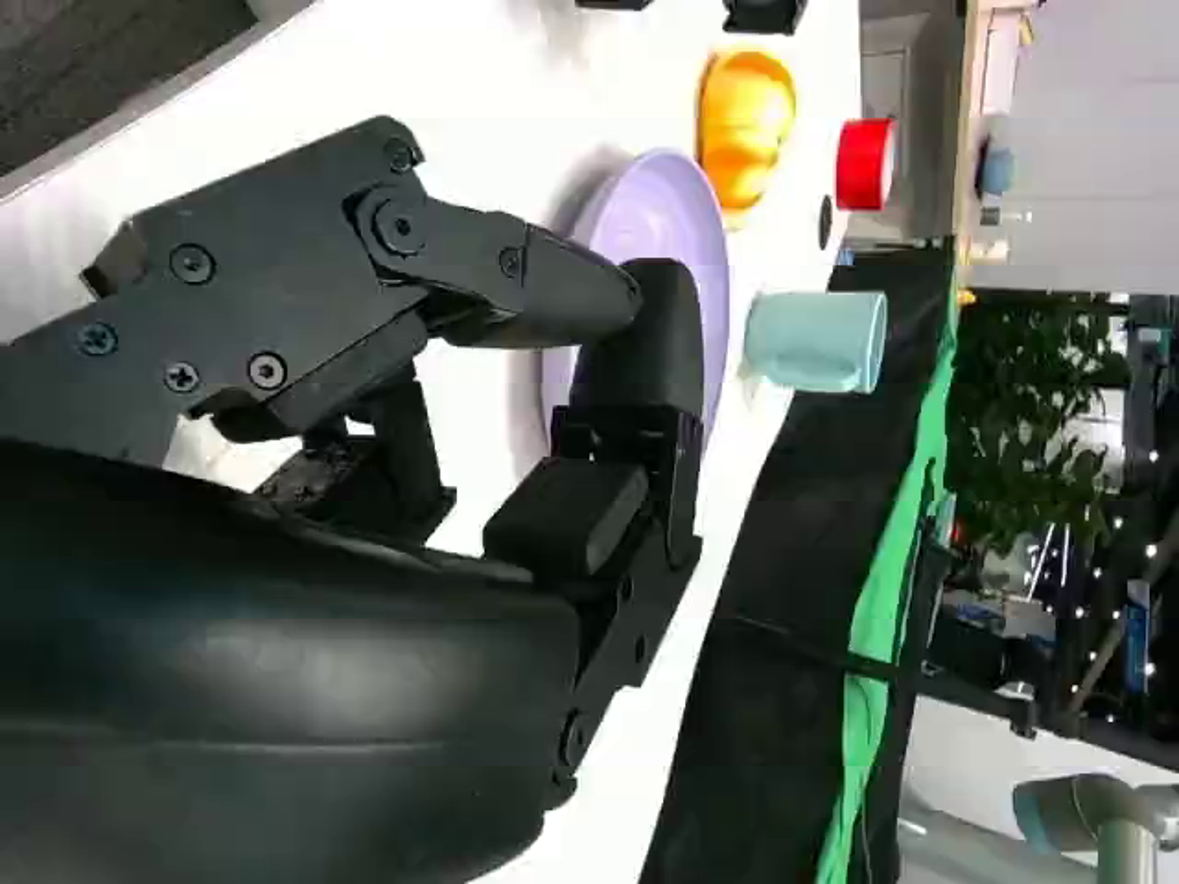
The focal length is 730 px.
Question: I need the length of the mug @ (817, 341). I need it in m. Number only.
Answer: 0.11

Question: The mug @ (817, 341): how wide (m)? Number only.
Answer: 0.08

